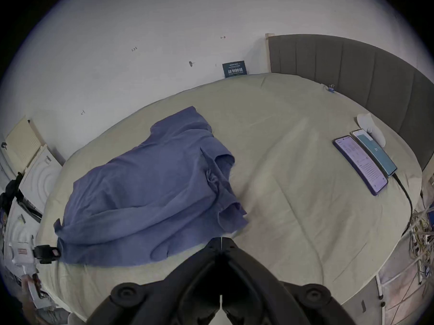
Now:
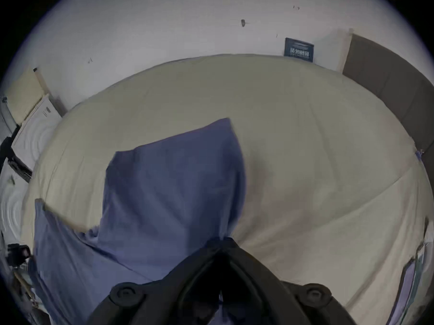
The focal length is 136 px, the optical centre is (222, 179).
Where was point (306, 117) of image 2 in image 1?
[224, 108]
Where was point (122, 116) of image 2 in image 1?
[134, 137]
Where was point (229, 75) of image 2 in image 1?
[188, 104]
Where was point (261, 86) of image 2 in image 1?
[204, 104]
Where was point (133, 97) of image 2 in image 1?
[135, 128]
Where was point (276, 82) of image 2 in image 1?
[212, 99]
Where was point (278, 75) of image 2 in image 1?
[215, 95]
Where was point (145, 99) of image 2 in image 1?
[145, 126]
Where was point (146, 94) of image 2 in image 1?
[143, 124]
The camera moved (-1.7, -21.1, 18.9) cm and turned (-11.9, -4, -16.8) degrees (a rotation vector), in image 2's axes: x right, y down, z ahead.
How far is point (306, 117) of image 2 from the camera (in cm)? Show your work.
In image 1: (224, 108)
Lens distortion: too large to triangulate
Estimated depth ≈ 17.5 cm
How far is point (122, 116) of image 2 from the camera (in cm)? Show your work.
In image 1: (134, 137)
Lens distortion: too large to triangulate
Estimated depth ≈ 24.0 cm
